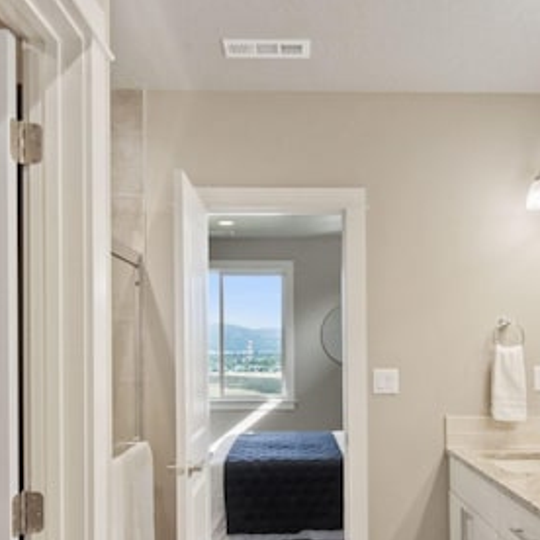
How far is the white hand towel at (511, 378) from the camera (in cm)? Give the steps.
Endpoints: (508, 345), (508, 422)
Real span ≈ 37.1 cm
Apparent span = 422 − 345 = 77 px
Focal length ≈ 660 px
Distance = focal length × real span / apparent span = 660 × 37.1 / 77 = 318.0 cm
